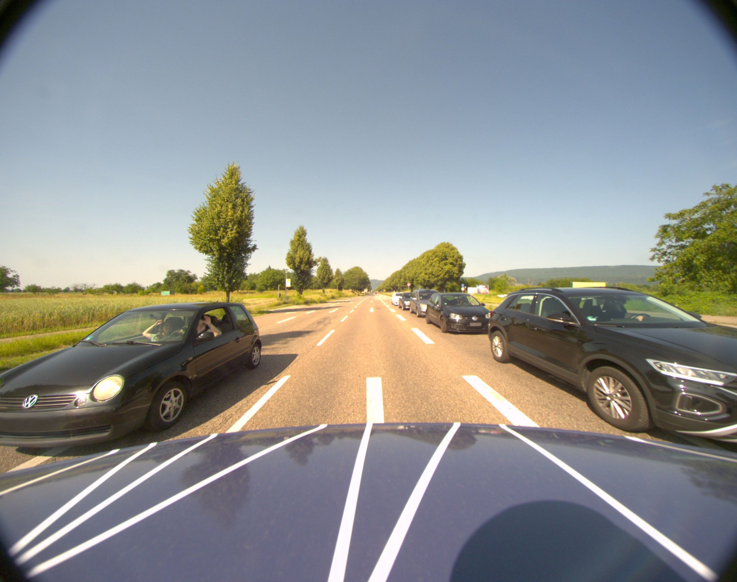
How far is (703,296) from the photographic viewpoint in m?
20.6

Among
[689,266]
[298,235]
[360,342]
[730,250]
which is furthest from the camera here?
[298,235]

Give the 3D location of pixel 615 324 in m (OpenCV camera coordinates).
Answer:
(3.95, 0.49, 4.17)

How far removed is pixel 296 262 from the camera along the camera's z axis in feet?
125

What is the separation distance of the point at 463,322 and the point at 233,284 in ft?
55.3

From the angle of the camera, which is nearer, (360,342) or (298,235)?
(360,342)

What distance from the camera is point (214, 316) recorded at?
4.35 metres

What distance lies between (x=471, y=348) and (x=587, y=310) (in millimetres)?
3838

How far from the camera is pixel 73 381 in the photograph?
105 inches

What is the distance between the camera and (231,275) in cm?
1851

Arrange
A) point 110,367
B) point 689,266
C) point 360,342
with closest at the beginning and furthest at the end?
1. point 110,367
2. point 360,342
3. point 689,266

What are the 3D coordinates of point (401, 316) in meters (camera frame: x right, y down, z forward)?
(2.01, 1.43, 16.67)

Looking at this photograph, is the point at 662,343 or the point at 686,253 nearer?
the point at 662,343

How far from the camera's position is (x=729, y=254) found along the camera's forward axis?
20.4m

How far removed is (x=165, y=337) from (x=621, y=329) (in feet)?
24.7

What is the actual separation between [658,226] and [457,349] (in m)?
32.9

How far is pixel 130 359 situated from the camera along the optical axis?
3.24 meters

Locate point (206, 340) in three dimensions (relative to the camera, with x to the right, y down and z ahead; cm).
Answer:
(-254, 73, 403)

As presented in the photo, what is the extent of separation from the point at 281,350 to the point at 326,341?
164 cm

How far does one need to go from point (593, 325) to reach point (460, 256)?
7656 centimetres

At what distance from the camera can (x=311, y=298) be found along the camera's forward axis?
4522 cm

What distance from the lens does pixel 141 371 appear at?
285cm

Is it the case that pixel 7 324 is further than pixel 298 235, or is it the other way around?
pixel 298 235
